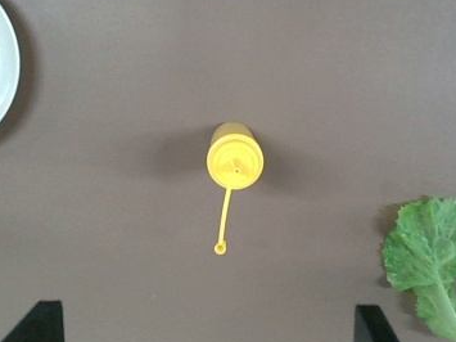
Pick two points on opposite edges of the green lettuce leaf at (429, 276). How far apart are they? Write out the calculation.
Actual size ≈ 14.5 cm
Endpoints: (424, 322), (438, 197)
Size in pixels = √((438 - 424)² + (322 - 197)²) = 126 px
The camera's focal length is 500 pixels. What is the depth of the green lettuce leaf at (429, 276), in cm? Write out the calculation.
Distance from the camera = focal length × actual size / size in pixels = 500 × 14.5 / 126 = 57.5 cm
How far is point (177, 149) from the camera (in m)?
0.559
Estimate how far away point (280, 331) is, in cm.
58.7
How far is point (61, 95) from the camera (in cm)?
54.8
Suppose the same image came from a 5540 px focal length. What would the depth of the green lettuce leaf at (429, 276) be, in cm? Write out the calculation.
Distance from the camera = focal length × actual size / size in pixels = 5540 × 14.5 / 126 = 637.5 cm
